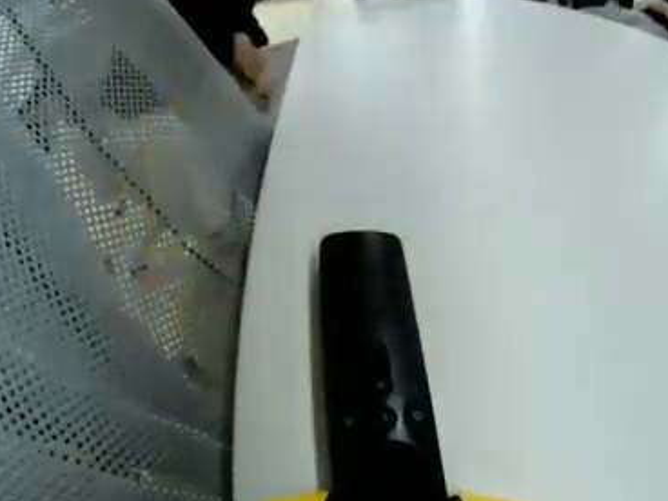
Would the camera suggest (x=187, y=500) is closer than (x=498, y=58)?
Yes

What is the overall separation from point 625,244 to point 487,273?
0.09 meters

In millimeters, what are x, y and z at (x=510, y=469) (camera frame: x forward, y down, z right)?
(112, 78, 63)

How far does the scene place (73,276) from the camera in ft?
0.40

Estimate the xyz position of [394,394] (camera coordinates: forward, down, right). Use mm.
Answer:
(118, 47, 19)

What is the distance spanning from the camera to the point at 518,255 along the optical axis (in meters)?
0.17

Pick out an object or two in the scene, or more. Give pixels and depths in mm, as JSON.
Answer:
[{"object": "black remote control", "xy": [383, 423], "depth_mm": 112}, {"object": "white worktop", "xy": [659, 293], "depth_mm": 148}]

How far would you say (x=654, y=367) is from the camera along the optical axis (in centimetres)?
12.4

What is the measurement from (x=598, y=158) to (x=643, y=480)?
0.21m

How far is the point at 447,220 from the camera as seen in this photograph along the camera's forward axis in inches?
7.52

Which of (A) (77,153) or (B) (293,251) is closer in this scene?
(A) (77,153)

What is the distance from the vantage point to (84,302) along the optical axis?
4.86 inches

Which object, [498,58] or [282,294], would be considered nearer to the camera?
[282,294]

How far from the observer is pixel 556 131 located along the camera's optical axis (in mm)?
242

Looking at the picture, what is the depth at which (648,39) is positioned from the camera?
48.9 centimetres

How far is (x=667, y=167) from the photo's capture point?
21.5cm

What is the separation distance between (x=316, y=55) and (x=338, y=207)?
0.23 metres

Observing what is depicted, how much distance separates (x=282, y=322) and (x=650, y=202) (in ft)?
0.79
